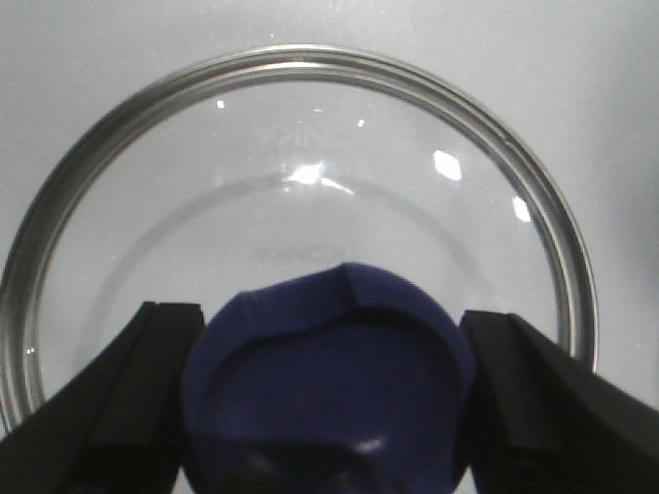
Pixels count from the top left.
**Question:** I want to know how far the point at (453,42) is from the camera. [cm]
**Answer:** 20.0

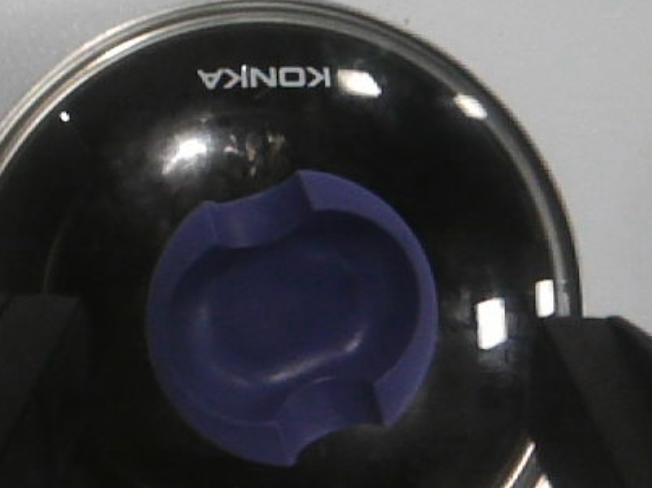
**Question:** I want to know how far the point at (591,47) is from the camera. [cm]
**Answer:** 32.6

